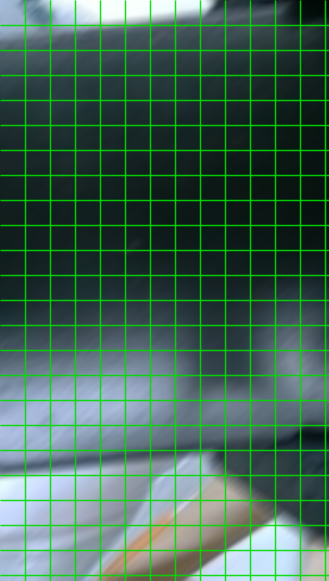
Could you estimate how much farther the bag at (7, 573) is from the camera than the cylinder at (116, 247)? 0.150 metres
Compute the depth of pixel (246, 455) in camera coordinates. 0.088 metres
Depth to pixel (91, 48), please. 0.078 metres
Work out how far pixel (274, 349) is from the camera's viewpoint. 0.077 metres
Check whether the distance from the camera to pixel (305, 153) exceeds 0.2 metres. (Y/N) N
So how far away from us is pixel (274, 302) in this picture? 0.076 metres
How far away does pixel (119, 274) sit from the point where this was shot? 0.078 metres
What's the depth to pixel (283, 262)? 0.076 metres
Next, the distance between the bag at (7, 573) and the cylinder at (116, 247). 0.186 metres
